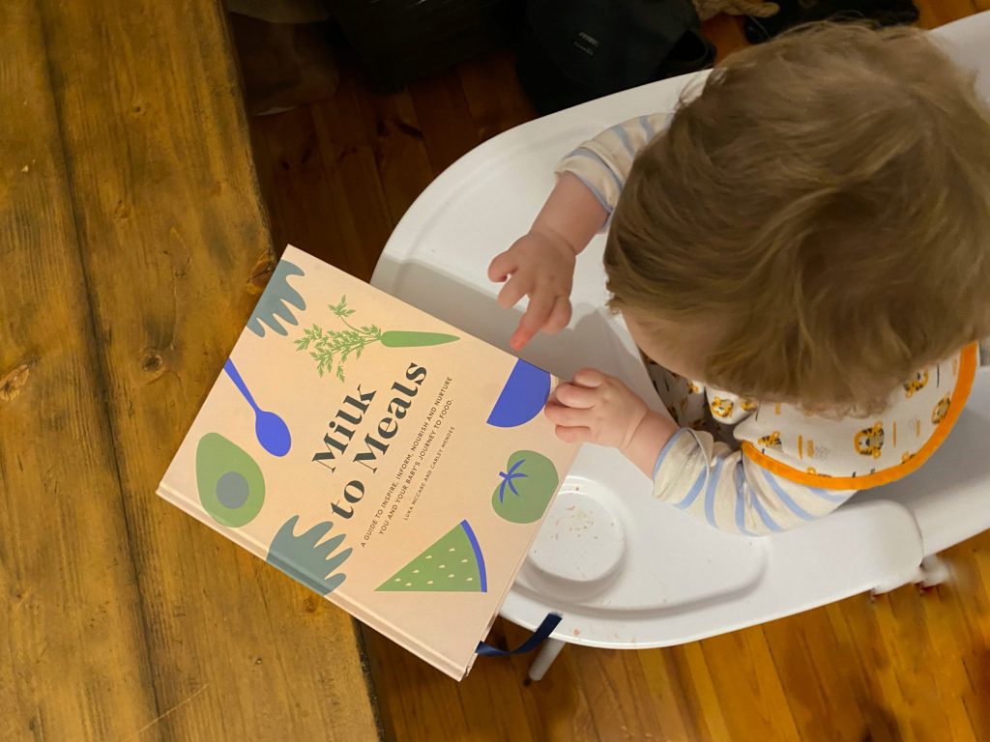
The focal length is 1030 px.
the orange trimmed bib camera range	27.2 inches
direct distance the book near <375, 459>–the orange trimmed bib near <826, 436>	11.9 inches
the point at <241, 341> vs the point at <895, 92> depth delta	5.8 inches
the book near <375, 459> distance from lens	27.2 inches
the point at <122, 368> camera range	27.7 inches
